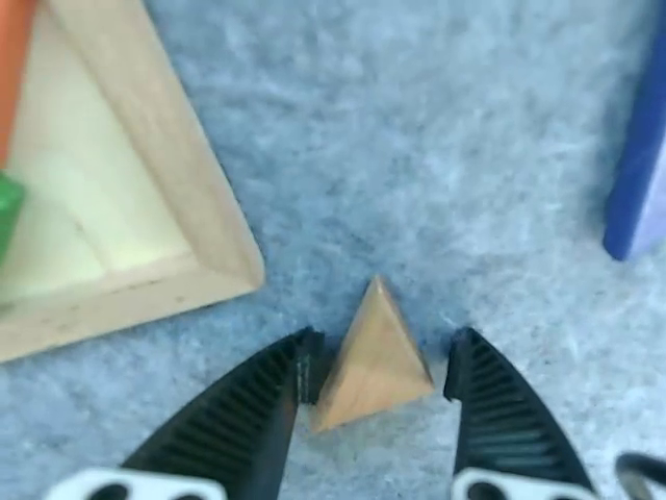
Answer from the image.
Q1. depth from camera for the point at column 174, row 343
Measure in meters. Digits only.
A1. 0.111

Q2. What's the distance to the square wooden tray at column 194, row 224 from the camera position? Measure in meters. Digits only.
A2. 0.085

Q3. Does the grey carpet at column 416, row 125 lie beyond 0.1 m of the camera?
A3. no

Q4. What is the distance between the grey carpet at column 416, row 125 and the square wooden tray at column 194, row 224, measured point to point? Measure in meters. Digits only.
A4. 0.044

Q5. Relative to the point at column 247, row 123, how far back does the point at column 444, row 480 sit? Measure in meters. Digits only.
A5. 0.065

Q6. How far does the point at column 189, row 481 lie from the point of view of this shot? Measure in meters. Digits only.
A6. 0.074

Q7. What distance is the point at column 626, row 68 from the camera at? Measure in meters. Digits only.
A7. 0.083

